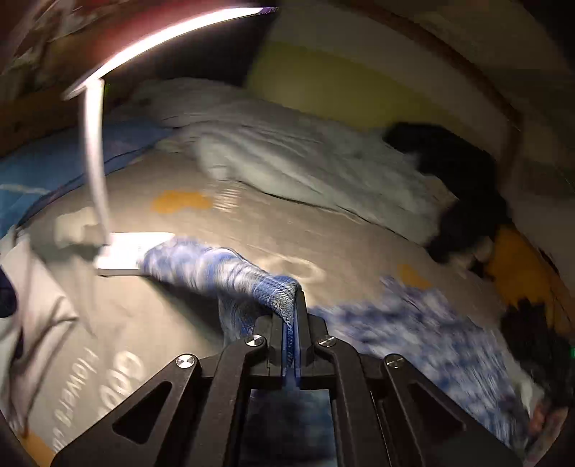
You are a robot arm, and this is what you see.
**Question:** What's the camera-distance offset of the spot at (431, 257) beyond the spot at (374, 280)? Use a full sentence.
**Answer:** The distance from the camera to the spot at (431, 257) exceeds that to the spot at (374, 280) by 191 mm.

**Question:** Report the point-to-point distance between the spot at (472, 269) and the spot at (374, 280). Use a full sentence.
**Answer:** Between the spot at (472, 269) and the spot at (374, 280), the distance is 613 mm.

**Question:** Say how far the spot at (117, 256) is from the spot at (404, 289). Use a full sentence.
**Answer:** The actual distance between the spot at (117, 256) and the spot at (404, 289) is close to 543 mm.

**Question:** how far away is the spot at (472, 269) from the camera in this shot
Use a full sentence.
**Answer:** The spot at (472, 269) is at a depth of 657 mm.

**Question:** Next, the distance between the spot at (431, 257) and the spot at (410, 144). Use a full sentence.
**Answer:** A straight line from the spot at (431, 257) to the spot at (410, 144) would be 459 mm long.

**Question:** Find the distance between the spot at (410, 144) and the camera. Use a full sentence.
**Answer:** The spot at (410, 144) appears at a camera distance of 734 mm.

